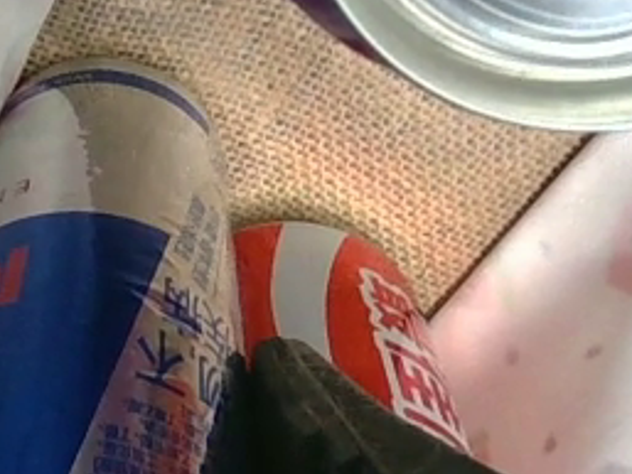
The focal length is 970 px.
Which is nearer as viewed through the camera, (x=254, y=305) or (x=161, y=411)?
(x=161, y=411)

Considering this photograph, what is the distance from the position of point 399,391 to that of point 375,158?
0.203 ft

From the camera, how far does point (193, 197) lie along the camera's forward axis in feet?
0.53

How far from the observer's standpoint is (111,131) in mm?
168

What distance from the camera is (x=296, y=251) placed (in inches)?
8.11

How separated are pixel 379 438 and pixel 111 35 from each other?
122mm

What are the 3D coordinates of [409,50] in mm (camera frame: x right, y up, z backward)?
(8, 16, -84)

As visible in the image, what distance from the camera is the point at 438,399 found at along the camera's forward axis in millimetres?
186

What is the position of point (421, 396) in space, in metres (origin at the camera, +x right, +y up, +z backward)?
(0.018, -0.029, -0.181)

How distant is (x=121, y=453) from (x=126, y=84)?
0.10 metres

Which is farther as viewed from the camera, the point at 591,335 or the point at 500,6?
the point at 591,335

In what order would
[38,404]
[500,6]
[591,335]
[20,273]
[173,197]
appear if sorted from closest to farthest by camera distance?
[500,6], [38,404], [20,273], [173,197], [591,335]

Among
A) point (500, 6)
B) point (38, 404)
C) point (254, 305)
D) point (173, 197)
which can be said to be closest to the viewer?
point (500, 6)

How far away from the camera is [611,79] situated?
0.287 feet

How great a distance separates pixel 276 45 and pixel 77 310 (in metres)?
0.10

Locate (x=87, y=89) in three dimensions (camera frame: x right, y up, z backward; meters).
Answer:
(-0.044, 0.029, -0.183)

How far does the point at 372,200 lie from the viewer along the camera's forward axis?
0.744ft

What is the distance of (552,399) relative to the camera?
209 mm

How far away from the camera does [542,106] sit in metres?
0.09

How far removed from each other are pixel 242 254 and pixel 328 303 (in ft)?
0.08

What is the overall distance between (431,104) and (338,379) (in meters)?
0.10

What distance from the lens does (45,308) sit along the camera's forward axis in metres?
0.12

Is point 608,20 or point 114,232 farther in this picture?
point 114,232
